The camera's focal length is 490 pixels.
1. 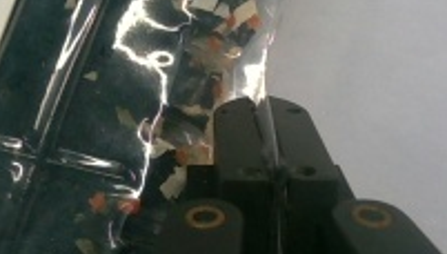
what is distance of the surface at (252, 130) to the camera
3.8 inches.
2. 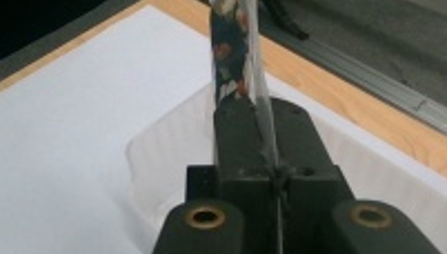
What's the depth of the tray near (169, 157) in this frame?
17.0 inches.
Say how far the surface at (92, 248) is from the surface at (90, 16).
56.3 inches.
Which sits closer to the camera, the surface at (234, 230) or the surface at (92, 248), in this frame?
The surface at (234, 230).
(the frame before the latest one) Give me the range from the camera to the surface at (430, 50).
5.7 inches.
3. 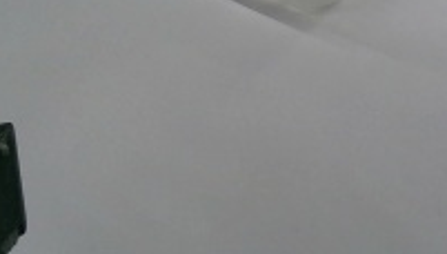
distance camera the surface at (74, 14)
13.5 inches.
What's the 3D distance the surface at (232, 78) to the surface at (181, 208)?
3.8 inches.
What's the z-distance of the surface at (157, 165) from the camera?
10.3 inches.
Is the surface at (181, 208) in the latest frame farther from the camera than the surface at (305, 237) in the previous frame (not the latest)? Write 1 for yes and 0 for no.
1
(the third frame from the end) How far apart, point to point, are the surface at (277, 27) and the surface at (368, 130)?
1.6 inches.
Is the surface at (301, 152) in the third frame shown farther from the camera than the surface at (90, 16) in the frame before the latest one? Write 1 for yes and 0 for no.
0
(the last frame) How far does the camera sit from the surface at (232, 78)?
12.1 inches.
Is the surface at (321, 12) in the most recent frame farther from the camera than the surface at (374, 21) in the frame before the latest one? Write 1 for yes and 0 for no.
0
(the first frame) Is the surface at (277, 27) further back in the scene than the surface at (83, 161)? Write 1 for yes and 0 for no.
1
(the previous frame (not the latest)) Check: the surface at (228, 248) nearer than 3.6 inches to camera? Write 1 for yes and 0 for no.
1
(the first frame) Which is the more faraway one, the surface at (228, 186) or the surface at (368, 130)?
The surface at (368, 130).
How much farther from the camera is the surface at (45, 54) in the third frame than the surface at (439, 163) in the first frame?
7.1 inches.
